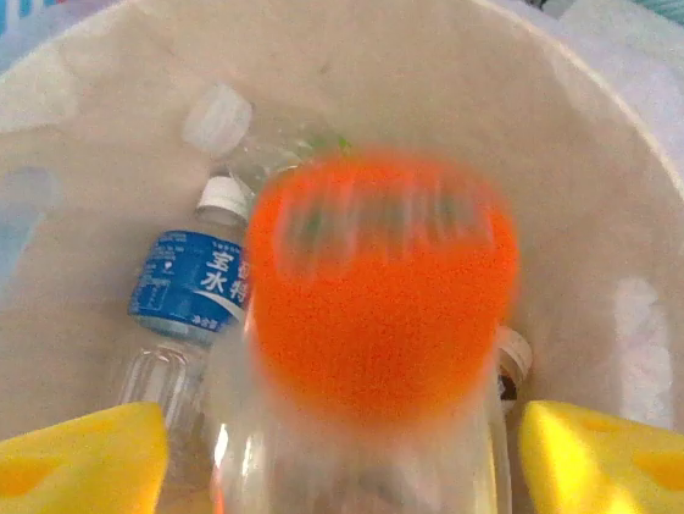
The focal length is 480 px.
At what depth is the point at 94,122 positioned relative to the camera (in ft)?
0.647

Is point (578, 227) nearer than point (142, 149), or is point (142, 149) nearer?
point (578, 227)

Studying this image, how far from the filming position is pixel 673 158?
0.460 feet

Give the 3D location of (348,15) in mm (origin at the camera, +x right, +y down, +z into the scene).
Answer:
(2, -97, 189)

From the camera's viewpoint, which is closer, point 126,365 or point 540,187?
point 540,187

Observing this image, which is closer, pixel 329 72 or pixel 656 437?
pixel 656 437

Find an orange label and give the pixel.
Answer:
[377,305]

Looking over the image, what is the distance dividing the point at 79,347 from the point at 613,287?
0.770 feet

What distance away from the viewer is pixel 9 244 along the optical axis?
0.193m

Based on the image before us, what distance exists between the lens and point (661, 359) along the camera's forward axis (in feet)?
0.463

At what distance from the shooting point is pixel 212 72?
0.210m

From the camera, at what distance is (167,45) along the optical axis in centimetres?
19.1

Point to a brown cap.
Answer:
[516, 352]

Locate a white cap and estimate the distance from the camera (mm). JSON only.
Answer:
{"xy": [218, 120], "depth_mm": 234}

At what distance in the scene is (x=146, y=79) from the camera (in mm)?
199

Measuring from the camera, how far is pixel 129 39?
18.3cm

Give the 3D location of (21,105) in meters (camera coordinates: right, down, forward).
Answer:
(-0.118, -0.055, 0.172)

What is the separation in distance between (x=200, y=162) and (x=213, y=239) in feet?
0.140

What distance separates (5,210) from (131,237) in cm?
6.7

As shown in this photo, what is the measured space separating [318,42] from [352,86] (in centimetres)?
2.8
